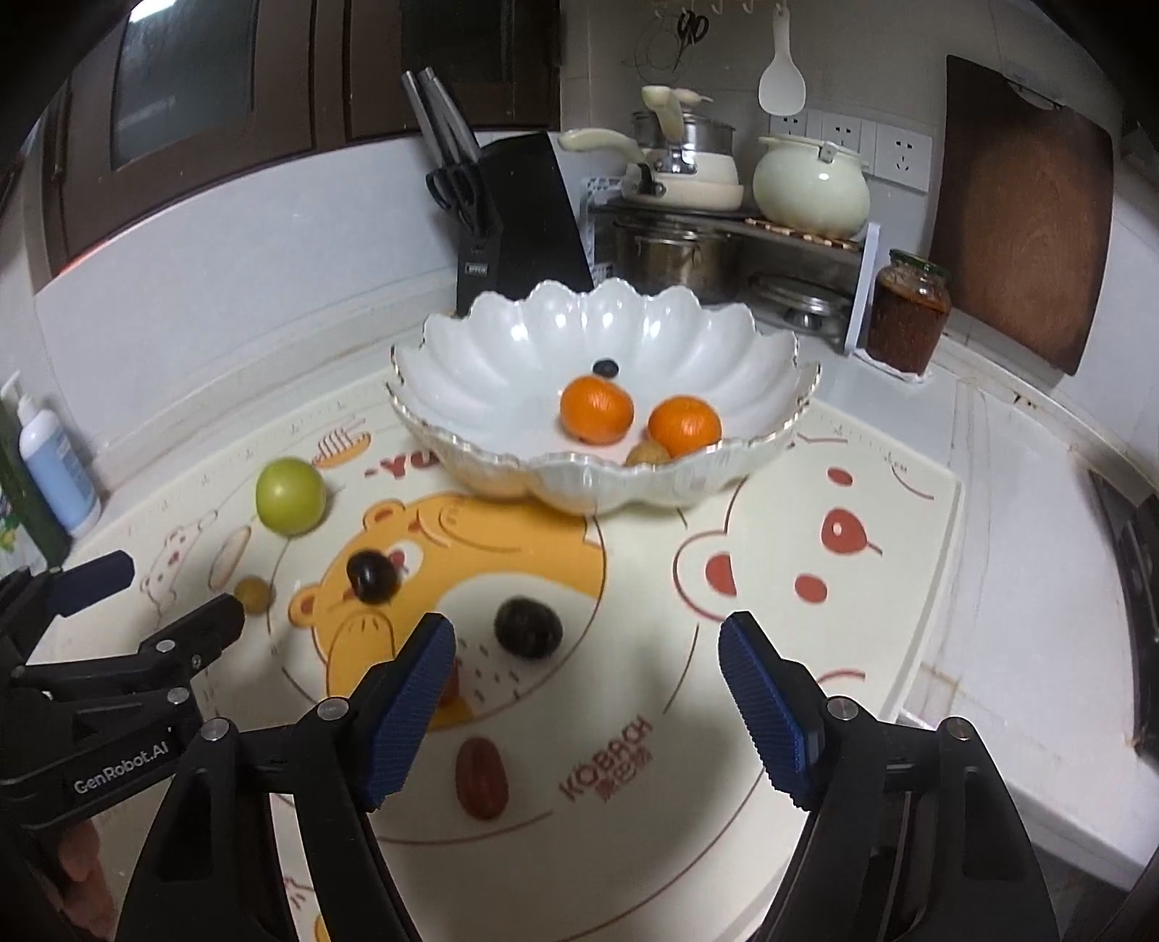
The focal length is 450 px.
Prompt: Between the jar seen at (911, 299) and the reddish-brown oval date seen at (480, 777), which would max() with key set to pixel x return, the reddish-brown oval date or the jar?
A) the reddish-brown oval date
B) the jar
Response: B)

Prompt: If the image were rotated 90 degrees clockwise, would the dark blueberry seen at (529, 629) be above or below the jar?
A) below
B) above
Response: B)

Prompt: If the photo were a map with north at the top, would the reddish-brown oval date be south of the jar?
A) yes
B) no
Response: A)

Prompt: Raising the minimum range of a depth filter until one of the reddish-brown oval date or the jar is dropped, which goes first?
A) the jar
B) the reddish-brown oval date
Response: B)

